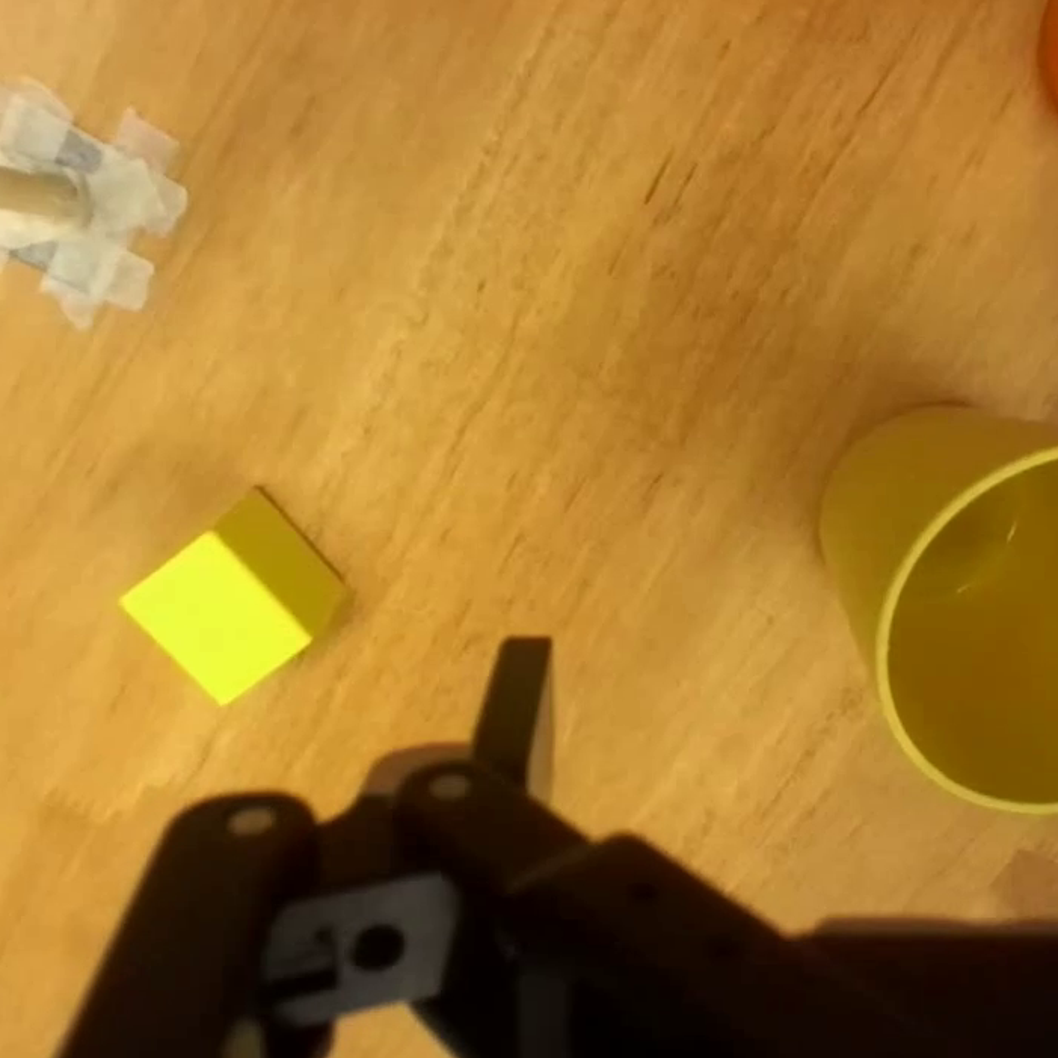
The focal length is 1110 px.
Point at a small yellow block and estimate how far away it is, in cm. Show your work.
Pixel: (234, 605)
Edge pixels: (173, 657), (306, 540)
Size in the image = √((306 − 173)² + (657 − 540)²) = 177 px
Actual size ≈ 4.0 cm
Distance from the camera = focal length × actual size ÷ size in the image = 1110 × 4.0 ÷ 177 = 25.1 cm
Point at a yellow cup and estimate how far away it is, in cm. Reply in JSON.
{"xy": [1039, 553], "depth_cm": 28.2}
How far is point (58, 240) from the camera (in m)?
0.246
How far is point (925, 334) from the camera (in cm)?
27.5
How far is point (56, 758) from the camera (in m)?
0.288
